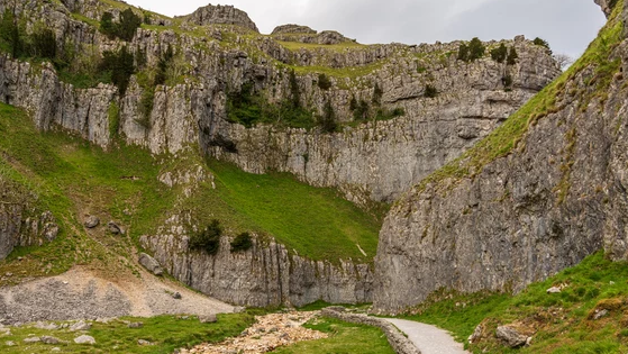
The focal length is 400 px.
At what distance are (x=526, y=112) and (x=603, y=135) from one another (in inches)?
722

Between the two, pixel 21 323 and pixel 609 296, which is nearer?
pixel 609 296

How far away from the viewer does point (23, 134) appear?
72.6 metres

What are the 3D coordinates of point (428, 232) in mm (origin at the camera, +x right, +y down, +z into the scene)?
(14130, 6800, 50528)

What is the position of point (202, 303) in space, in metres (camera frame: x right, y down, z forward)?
(-15.15, 17.26, 54.58)

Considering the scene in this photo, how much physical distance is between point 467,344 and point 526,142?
20649mm

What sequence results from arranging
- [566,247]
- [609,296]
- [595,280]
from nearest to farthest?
[609,296] → [595,280] → [566,247]

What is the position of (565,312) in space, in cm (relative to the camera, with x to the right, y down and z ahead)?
(1179, 638, 1943)

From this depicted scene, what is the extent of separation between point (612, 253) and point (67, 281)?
176 feet

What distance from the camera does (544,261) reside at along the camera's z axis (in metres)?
30.8

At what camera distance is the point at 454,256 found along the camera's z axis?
146ft

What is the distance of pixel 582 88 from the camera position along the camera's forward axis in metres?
31.1

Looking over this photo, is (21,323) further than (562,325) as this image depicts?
Yes

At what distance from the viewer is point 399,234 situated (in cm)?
5646

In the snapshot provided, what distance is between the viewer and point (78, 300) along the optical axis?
4580cm

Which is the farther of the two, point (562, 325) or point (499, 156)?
point (499, 156)

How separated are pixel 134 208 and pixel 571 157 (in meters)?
66.5

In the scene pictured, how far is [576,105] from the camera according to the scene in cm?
3109

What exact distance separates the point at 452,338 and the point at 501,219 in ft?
47.7

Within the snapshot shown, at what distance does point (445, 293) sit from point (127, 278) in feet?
135

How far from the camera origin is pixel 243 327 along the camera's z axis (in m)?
41.6

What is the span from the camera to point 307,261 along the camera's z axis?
76927 millimetres

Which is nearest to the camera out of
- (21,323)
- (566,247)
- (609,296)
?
(609,296)
